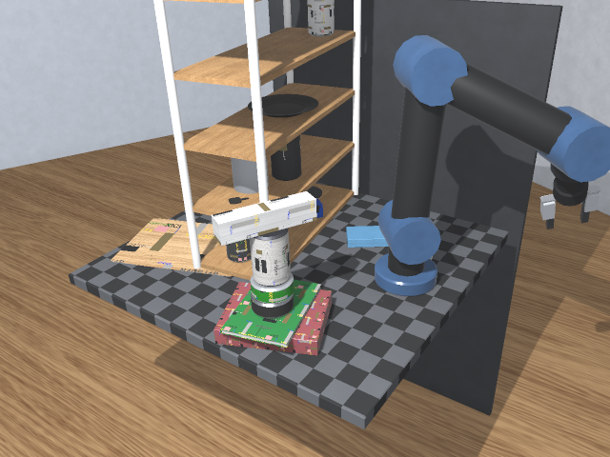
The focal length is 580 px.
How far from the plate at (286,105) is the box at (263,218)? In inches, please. 19.2 inches
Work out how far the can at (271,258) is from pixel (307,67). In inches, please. 34.4 inches
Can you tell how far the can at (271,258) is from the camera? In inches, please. 42.4 inches
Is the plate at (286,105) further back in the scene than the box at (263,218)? yes
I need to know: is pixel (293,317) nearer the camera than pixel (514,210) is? yes
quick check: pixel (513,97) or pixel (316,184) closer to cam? pixel (513,97)
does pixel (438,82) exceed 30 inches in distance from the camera yes
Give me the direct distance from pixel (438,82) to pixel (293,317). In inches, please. 20.5 inches
